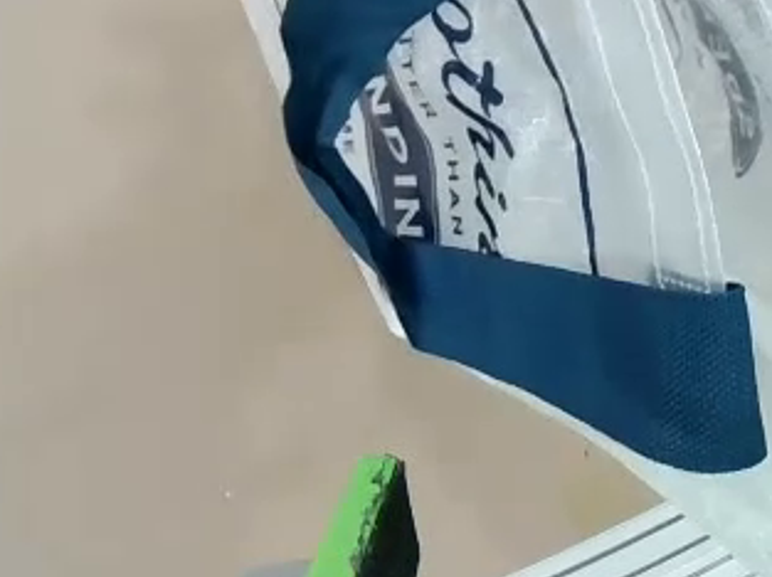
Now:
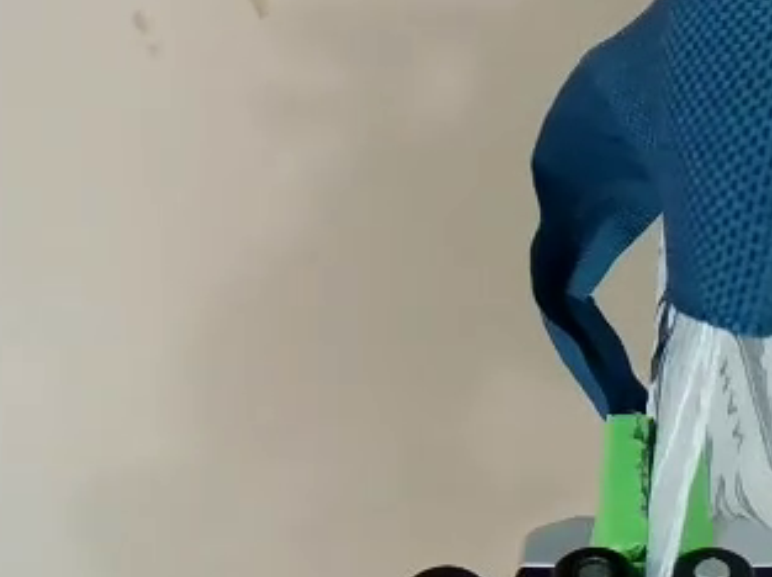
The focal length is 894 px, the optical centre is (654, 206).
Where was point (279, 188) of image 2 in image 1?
out of view
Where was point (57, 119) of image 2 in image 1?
out of view
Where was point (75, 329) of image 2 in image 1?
out of view
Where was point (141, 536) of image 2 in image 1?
out of view
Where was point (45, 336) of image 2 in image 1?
out of view
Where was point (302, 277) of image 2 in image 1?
out of view
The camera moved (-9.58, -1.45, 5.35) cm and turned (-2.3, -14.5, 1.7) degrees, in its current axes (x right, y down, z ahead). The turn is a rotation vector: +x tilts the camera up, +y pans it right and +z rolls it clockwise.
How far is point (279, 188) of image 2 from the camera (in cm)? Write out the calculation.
In image 1: out of view, so can't triangulate
Estimated depth ≈ 35.9 cm
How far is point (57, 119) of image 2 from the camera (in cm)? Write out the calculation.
In image 1: out of view, so can't triangulate
Estimated depth ≈ 33.8 cm
